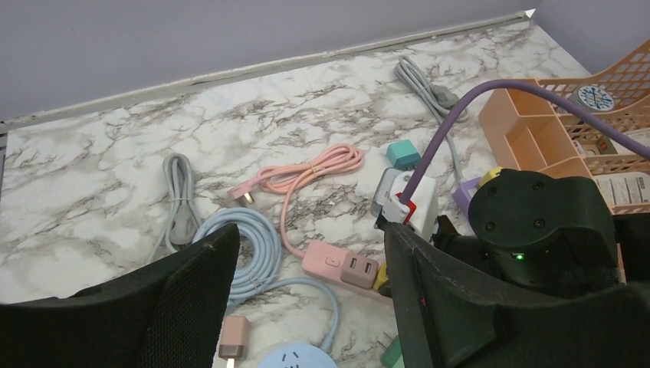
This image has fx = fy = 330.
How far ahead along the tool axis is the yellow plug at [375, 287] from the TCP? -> About 0.082 metres along the axis.
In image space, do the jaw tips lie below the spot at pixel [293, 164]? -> Yes.
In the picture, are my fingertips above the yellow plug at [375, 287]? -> Yes.
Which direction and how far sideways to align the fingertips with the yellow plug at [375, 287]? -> Maybe 0.066 metres right.
